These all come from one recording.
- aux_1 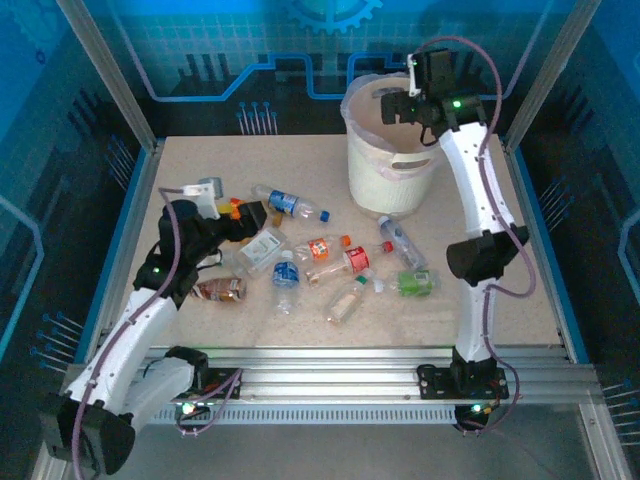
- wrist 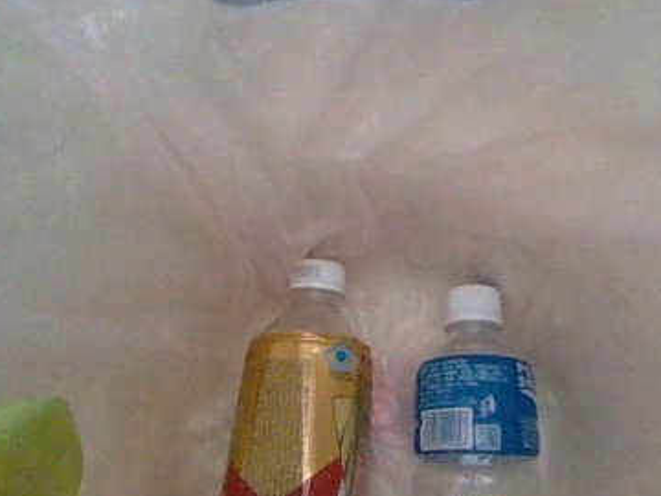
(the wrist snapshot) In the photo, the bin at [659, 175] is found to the right of the gripper.
